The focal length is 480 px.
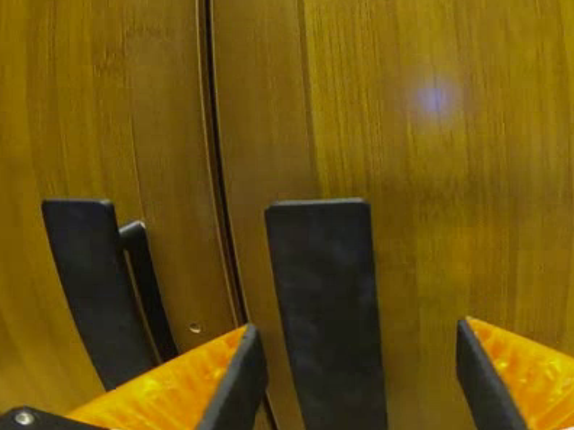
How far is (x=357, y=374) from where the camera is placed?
16.5cm

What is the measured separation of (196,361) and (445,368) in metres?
0.112

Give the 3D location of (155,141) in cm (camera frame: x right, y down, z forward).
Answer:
(-5.4, -3.2, 18.2)

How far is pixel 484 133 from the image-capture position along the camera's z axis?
0.154 meters

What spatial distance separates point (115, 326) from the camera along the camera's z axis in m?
0.178

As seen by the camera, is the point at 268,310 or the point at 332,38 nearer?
the point at 332,38

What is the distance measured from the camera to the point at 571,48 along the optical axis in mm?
135

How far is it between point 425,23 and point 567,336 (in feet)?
0.538

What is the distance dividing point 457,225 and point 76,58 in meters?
0.181

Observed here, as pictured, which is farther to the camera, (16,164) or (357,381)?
(16,164)

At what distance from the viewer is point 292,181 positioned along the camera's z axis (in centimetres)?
17.3

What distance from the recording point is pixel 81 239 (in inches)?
6.60

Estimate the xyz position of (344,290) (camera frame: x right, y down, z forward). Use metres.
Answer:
(0.018, 0.029, 0.155)

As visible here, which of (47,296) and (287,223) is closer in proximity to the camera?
(287,223)

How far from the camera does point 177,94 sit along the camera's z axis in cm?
17.4

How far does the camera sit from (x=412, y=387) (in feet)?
0.647

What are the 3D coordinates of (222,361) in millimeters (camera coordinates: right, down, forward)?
(-21, 54, 143)

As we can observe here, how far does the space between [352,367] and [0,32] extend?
0.768 ft

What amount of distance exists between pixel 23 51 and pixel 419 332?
23.1cm

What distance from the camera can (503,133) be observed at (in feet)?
0.500

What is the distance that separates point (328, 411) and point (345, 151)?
0.388 ft
